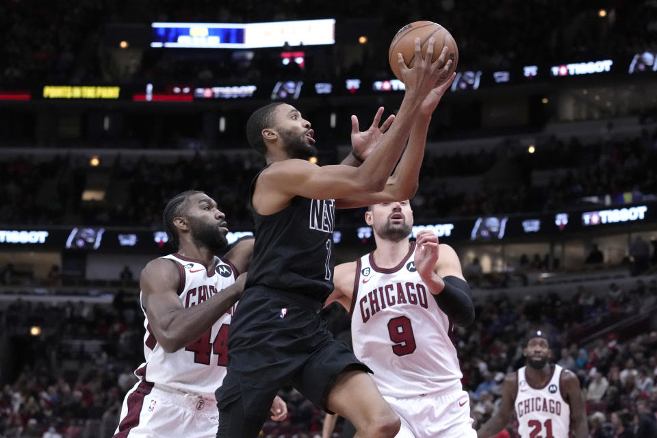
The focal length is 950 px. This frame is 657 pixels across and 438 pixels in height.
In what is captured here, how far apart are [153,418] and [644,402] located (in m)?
9.01

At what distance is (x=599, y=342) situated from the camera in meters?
18.5

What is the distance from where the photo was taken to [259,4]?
1535 inches

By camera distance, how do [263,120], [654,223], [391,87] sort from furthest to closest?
[391,87], [654,223], [263,120]

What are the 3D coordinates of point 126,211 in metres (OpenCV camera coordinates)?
(-6.85, -0.24, 32.12)

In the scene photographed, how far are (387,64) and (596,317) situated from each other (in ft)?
55.1

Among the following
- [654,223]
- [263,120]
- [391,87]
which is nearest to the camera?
[263,120]

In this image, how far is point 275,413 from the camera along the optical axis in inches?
234

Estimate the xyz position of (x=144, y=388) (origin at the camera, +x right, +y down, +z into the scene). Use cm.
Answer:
(-112, 103, 577)

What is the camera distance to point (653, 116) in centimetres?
2923

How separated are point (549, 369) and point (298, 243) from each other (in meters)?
4.89

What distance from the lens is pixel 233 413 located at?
4664mm

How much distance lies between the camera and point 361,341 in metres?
6.34

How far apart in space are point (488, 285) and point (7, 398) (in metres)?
13.1

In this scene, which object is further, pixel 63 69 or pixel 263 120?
pixel 63 69

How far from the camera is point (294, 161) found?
4801 millimetres

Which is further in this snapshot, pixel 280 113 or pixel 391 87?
pixel 391 87

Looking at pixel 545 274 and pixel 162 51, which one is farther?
pixel 162 51

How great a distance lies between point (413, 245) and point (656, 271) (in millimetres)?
18234

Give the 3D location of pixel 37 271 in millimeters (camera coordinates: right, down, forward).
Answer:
(-10393, 1873, 33938)

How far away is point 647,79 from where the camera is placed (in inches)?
1209

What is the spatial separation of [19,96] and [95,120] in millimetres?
3351

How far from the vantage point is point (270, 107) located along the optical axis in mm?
5125
